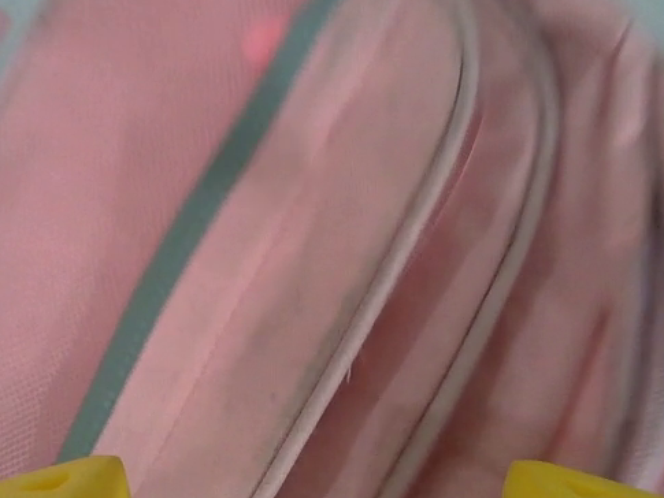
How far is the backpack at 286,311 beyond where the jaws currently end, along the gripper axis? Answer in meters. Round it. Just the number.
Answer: 0.06
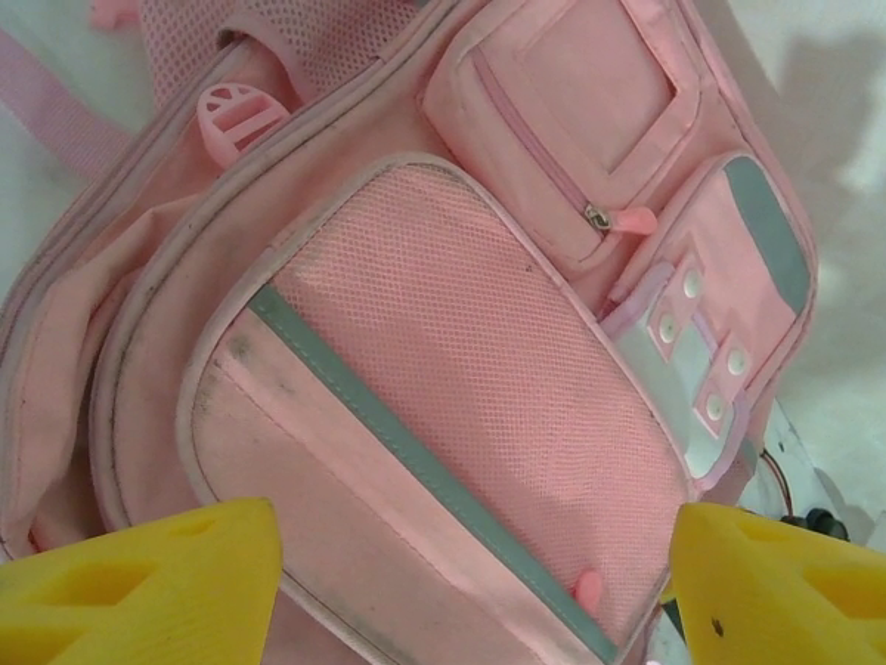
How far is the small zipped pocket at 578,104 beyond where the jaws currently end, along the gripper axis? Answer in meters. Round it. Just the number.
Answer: 0.22
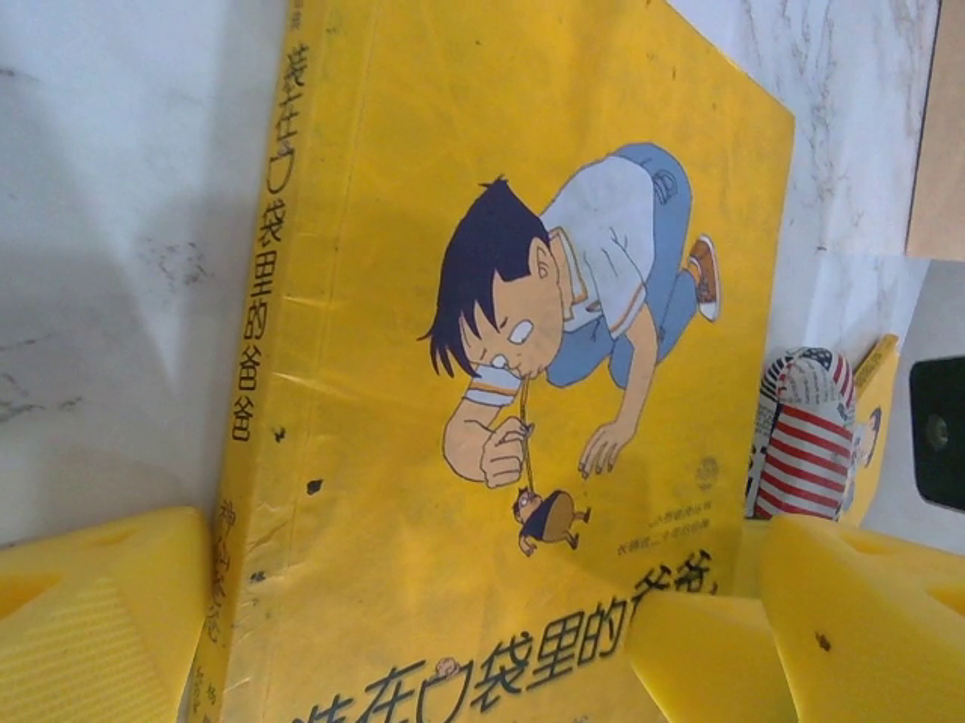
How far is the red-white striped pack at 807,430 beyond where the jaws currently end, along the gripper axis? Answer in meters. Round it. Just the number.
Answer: 0.13
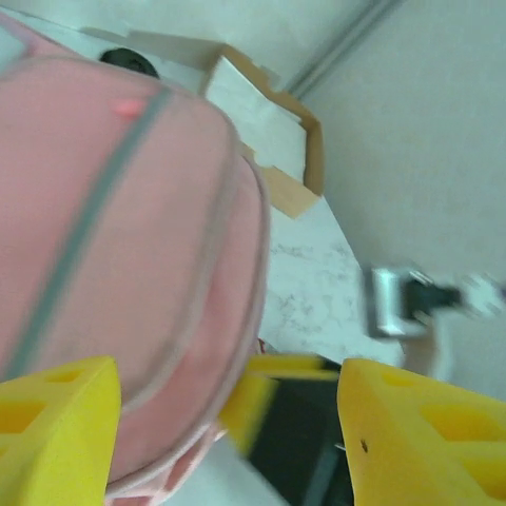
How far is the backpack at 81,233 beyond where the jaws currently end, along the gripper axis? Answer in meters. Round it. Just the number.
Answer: 0.09
